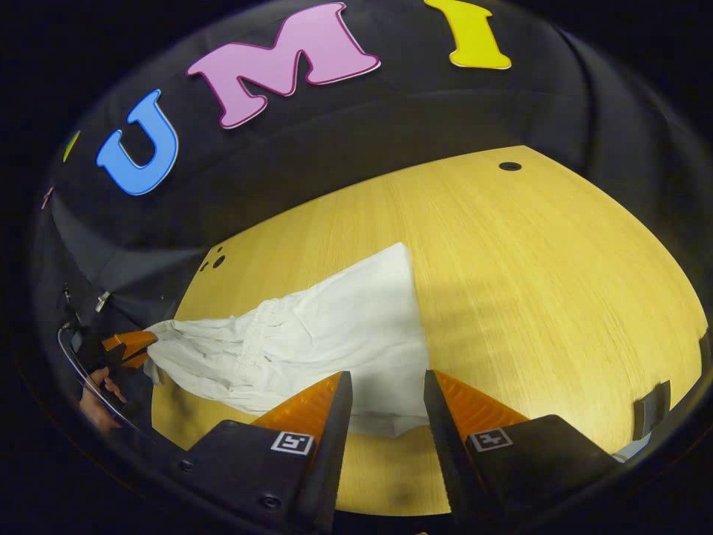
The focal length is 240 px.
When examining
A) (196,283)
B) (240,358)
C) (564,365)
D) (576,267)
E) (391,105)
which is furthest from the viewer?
(196,283)

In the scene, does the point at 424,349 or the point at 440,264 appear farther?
the point at 440,264

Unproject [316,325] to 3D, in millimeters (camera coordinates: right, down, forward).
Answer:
(-55, 87, 310)

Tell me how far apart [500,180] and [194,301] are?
2.841 ft

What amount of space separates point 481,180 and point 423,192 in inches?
5.45

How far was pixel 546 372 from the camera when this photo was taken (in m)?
0.16

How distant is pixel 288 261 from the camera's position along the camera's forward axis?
0.49 m

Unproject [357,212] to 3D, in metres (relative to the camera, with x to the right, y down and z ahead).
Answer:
(0.001, -0.143, 0.531)

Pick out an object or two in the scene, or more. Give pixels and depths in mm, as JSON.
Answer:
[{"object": "yellow wooden table", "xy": [541, 282], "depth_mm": 235}, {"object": "white trousers", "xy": [318, 342], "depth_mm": 288}]

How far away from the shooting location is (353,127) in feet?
1.55

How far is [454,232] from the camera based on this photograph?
36.8cm

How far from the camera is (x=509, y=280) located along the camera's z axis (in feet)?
0.85

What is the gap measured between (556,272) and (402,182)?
431 mm

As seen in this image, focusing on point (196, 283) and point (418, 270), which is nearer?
point (418, 270)

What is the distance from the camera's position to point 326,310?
323 millimetres

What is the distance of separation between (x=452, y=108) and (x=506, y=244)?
41.9 cm

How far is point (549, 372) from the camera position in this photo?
0.16 meters

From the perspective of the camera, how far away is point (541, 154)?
44.0 cm
